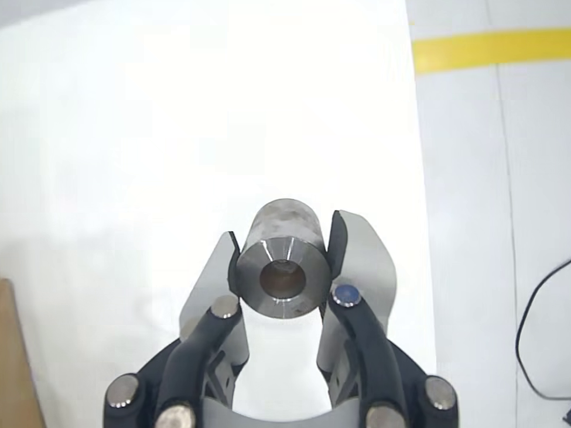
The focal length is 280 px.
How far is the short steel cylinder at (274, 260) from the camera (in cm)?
10.3
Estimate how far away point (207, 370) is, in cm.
7.1
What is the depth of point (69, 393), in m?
0.267
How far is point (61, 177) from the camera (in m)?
0.248
